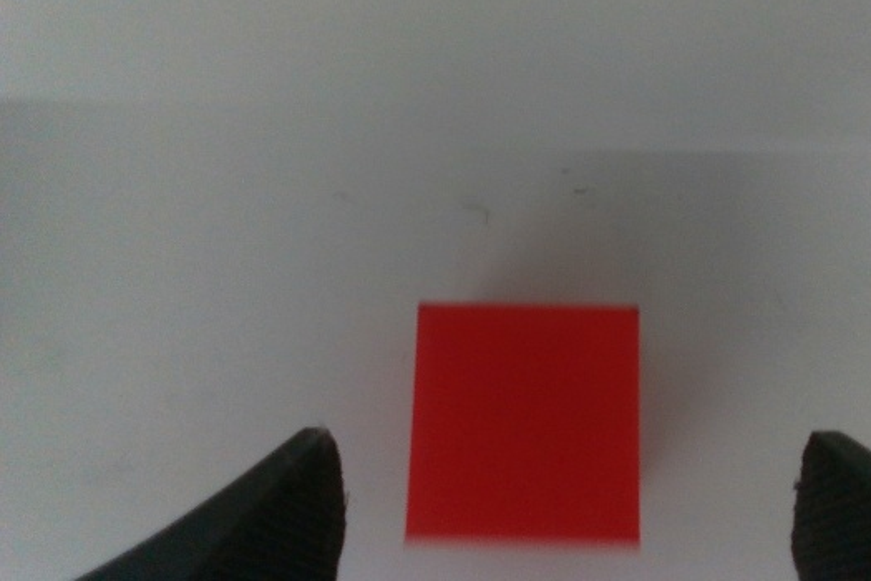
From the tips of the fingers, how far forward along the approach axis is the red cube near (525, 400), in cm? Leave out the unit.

4.4

